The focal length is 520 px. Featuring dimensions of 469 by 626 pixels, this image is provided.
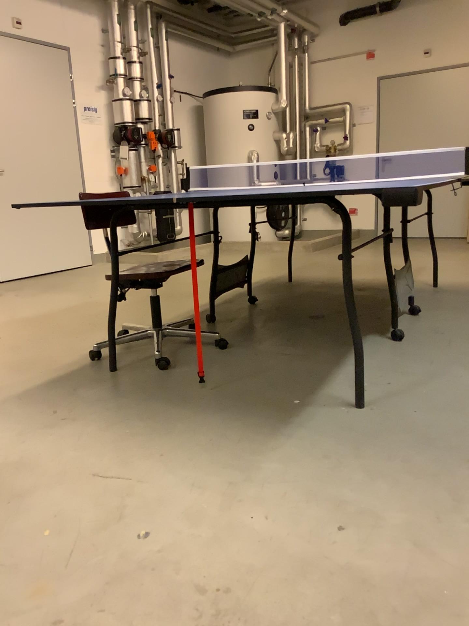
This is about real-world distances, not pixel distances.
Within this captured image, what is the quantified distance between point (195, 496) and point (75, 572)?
0.35m

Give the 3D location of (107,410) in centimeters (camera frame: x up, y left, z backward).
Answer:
(-38, 46, -189)

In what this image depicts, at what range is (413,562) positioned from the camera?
3.49 feet

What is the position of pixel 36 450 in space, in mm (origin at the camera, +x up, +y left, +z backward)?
(-449, 616, -1621)

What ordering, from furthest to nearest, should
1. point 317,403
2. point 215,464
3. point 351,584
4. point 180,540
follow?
point 317,403
point 215,464
point 180,540
point 351,584

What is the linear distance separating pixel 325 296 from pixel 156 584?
108 inches

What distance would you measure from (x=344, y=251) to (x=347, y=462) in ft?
2.35

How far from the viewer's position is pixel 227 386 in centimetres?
207

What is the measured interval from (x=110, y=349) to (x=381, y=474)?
1353 millimetres

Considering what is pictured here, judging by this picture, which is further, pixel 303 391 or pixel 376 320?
pixel 376 320

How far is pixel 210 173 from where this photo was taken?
3.19 m

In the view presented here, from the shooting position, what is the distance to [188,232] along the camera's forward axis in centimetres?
250

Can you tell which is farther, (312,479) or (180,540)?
(312,479)

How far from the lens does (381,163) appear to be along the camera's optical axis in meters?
2.61

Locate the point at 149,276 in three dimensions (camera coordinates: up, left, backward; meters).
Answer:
(0.14, 0.40, -2.43)

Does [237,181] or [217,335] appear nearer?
[217,335]

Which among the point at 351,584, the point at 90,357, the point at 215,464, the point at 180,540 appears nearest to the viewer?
the point at 351,584

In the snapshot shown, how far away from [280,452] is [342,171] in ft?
5.17

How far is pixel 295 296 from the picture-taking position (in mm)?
3607

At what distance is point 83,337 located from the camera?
2879 millimetres

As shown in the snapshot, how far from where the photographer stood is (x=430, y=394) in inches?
74.2

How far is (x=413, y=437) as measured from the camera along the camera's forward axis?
1575mm

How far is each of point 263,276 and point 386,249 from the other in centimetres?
181
